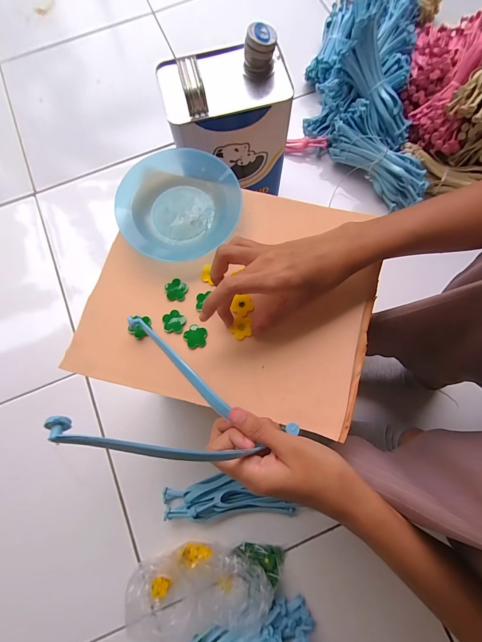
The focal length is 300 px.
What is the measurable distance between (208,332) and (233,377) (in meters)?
0.051

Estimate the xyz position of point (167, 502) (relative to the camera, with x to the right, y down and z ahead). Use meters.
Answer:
(-0.118, 0.293, 0.482)

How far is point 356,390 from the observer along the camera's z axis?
0.287 meters

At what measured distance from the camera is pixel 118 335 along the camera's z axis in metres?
0.299

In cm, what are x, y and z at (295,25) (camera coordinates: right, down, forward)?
(15.0, -81.6, 82.5)

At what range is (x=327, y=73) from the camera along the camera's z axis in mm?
613

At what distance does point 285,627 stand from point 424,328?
46.1 centimetres

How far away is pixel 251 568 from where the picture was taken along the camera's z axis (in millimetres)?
417

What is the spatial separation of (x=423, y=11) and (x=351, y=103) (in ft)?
1.075

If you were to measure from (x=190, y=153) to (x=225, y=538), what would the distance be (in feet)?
1.809

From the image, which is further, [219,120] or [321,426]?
[219,120]

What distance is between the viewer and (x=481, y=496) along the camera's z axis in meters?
0.199

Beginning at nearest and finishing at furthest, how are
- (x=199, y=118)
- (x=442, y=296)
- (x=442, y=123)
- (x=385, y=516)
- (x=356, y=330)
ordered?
(x=385, y=516), (x=442, y=296), (x=356, y=330), (x=199, y=118), (x=442, y=123)

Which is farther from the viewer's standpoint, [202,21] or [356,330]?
[202,21]

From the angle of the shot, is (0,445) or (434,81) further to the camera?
(0,445)

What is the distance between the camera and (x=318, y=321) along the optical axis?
0.970 feet

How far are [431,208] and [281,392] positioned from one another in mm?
219

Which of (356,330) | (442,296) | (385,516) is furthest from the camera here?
(356,330)

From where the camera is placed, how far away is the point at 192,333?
0.991 feet

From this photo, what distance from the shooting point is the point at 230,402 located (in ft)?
0.933

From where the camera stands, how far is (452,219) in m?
0.262

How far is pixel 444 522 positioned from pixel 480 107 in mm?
621

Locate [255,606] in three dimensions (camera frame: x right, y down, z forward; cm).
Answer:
(1.9, 38.2, 40.0)
